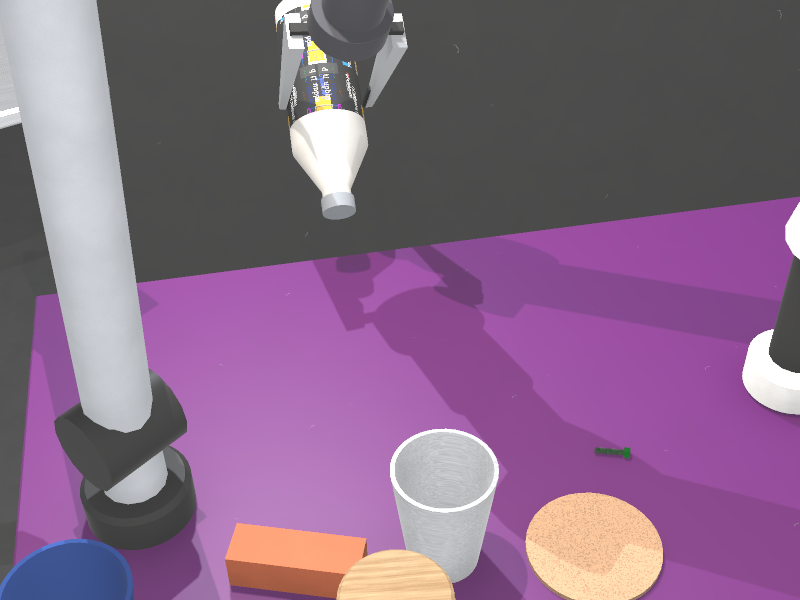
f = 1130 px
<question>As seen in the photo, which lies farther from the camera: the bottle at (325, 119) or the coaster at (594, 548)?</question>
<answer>the bottle</answer>
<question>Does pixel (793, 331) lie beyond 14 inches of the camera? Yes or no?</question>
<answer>yes</answer>
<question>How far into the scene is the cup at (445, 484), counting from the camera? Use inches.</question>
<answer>roughly 31.6 inches</answer>
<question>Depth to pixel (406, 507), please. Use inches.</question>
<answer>roughly 29.1 inches</answer>
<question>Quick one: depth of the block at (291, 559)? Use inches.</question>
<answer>roughly 30.5 inches</answer>
